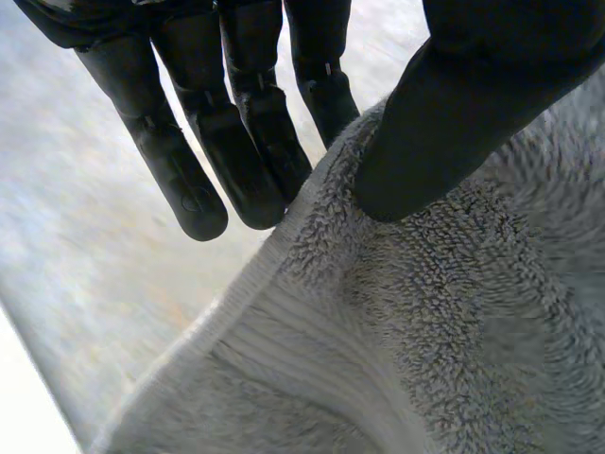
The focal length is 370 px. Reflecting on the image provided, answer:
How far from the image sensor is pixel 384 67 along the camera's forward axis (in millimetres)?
736

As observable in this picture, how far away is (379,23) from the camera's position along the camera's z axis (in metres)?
0.734

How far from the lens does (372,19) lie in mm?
738
